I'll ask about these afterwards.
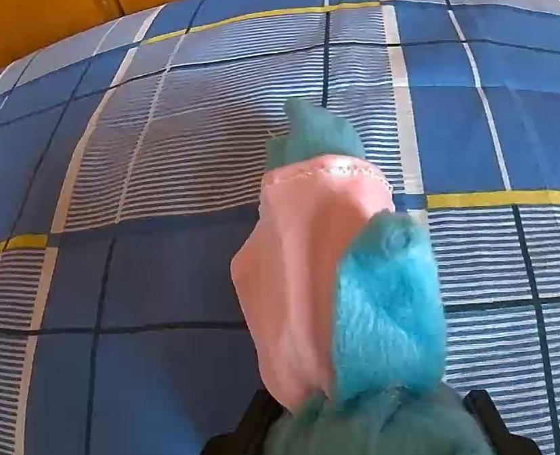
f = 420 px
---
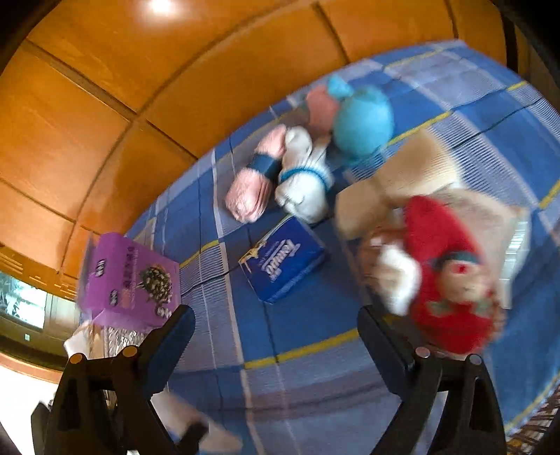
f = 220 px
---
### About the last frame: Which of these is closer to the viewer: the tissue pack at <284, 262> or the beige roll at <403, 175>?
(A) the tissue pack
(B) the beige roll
B

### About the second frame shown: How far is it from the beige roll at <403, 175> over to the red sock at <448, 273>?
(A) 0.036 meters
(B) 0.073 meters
B

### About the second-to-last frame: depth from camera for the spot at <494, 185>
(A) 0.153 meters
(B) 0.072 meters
A

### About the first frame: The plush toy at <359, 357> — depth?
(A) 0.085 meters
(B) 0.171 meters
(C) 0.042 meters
A

